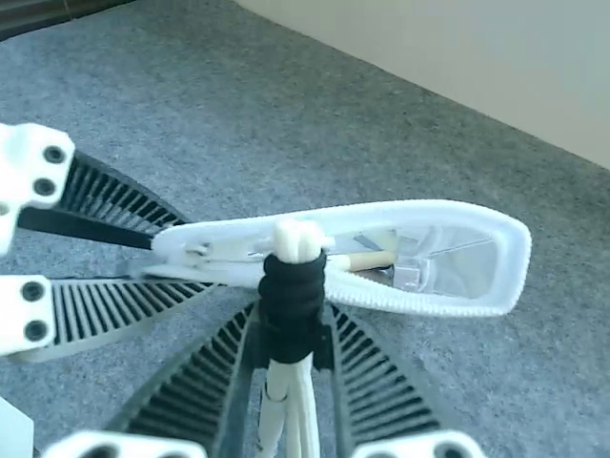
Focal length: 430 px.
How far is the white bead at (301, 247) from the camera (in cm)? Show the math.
Physical span ≈ 1.0 cm
Endpoints: (301, 262), (303, 221)
Span in pixels = √((303 - 301)² + (262 - 221)²) = 41 px
Distance from the camera = focal length × physical span / span in pixels = 430 × 1.0 / 41 = 10.5 cm
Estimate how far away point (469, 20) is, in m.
0.46
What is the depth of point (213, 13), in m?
0.63
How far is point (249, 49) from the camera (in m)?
0.57
